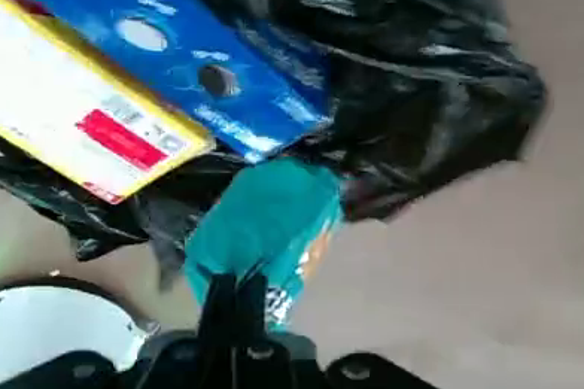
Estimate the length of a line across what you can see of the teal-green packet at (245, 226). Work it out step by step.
Real size ≈ 3.3 cm
Endpoints: (212, 207), (305, 261)
Apparent size = √((305 − 212)² + (261 − 207)²) = 108 px
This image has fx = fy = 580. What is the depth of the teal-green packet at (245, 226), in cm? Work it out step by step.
Depth = focal length × real size ÷ apparent size = 580 × 3.3 ÷ 108 = 17.7 cm
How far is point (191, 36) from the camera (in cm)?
26.4
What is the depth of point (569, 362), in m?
0.693
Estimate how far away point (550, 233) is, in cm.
49.0
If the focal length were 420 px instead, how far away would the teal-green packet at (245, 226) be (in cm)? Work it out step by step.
Depth = focal length × real size ÷ apparent size = 420 × 3.3 ÷ 108 = 12.8 cm
